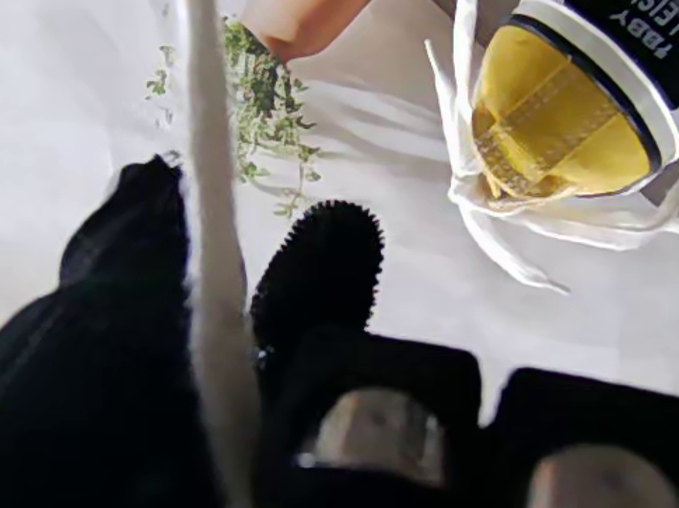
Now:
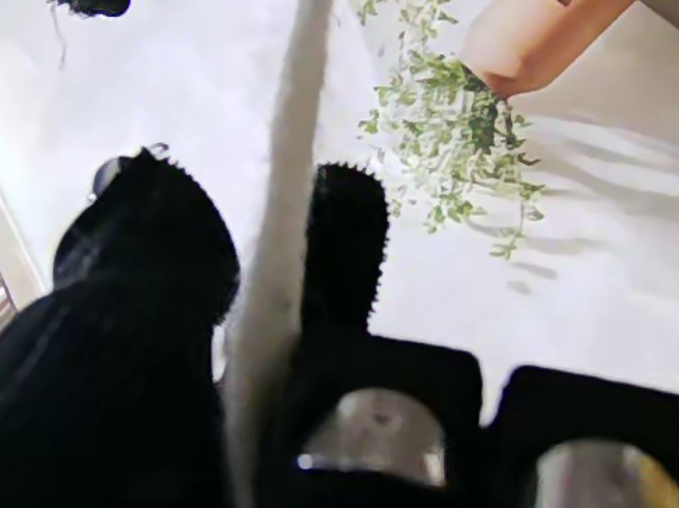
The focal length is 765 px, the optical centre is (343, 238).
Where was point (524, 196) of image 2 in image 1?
[302, 158]
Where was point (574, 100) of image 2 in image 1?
[346, 65]
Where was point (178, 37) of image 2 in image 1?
out of view
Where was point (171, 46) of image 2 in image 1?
out of view
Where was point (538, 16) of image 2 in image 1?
out of view
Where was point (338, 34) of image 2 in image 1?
out of view
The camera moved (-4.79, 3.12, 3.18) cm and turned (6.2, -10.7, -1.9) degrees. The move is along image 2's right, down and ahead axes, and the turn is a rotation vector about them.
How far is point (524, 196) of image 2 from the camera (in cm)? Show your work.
In image 1: (302, 158)
Lens distortion: small
Without the rotation = (302, 158) rotated by (-6.2, 10.7, 1.9) degrees = (447, 242)
Disparity in x = 447 − 524 = -77 px
Pixels from centre = 447 − 343 = 104 px
Depth = (focal length × move right − pixels from centre × move ahead) ÷ disparity = (765 × (-4.79) − 104 × 3.18) ÷ (-77) = (-3664.35 − 330.72) ÷ (-77) = -3995.07 ÷ (-77) = 51.9 cm
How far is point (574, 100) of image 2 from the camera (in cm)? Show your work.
In image 1: (346, 65)
Lens distortion: small
Without the rotation = (346, 65) rotated by (-6.2, 10.7, 1.9) degrees = (494, 151)
Disparity in x = 494 − 574 = -80 px
Pixels from centre = 494 − 343 = 151 px
Depth = (focal length × move right − pixels from centre × move ahead) ÷ disparity = (765 × (-4.79) − 151 × 3.18) ÷ (-80) = (-3664.35 − 480.18) ÷ (-80) = -4144.53 ÷ (-80) = 51.8 cm
